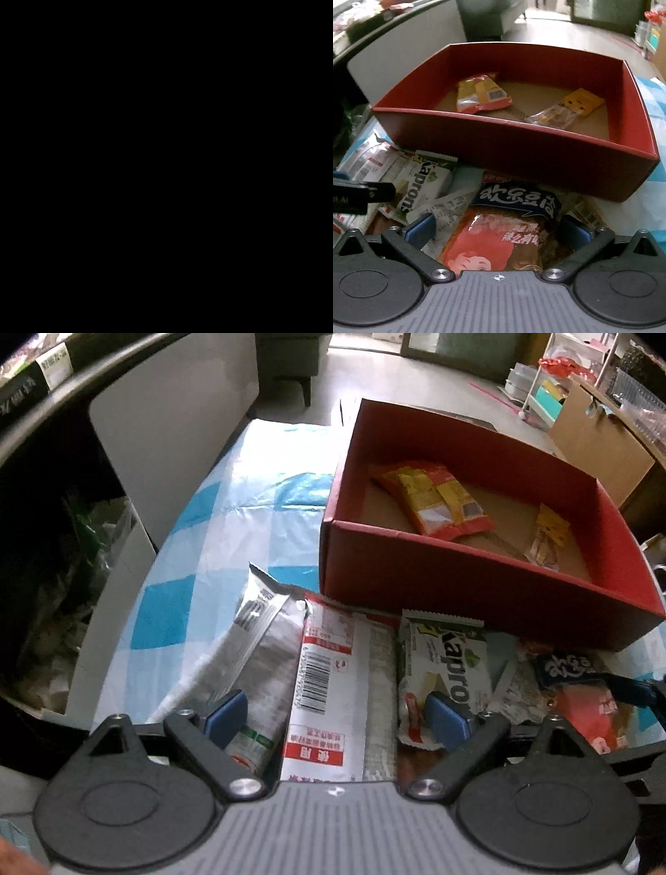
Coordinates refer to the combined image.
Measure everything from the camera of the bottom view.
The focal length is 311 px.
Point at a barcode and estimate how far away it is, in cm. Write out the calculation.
Pixel: (314, 682)
Opposite edges: (311, 711), (319, 654)
Apparent size = √((319 − 311)² + (711 − 654)²) = 58 px
True size ≈ 2.9 cm
Depth = focal length × true size ÷ apparent size = 311 × 2.9 ÷ 58 = 15.5 cm
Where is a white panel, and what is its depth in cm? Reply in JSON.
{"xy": [176, 424], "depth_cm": 33.8}
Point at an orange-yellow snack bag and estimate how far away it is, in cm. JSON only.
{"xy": [433, 496], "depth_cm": 23.4}
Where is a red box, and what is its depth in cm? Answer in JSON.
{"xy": [457, 578], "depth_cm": 15.6}
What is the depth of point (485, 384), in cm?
116.7
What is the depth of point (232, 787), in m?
0.060
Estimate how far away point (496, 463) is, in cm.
25.8
